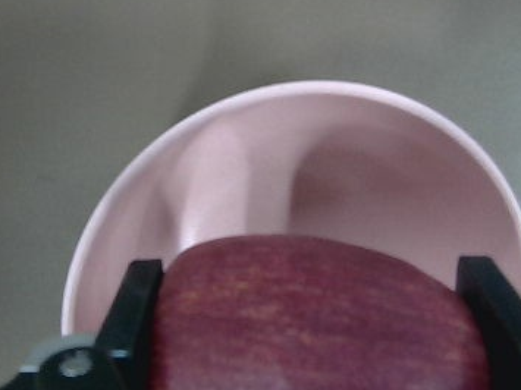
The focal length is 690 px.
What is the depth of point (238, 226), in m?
0.222
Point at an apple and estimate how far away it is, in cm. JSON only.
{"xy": [314, 359], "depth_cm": 12.5}
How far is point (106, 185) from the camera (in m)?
0.214
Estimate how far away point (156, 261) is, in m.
0.150
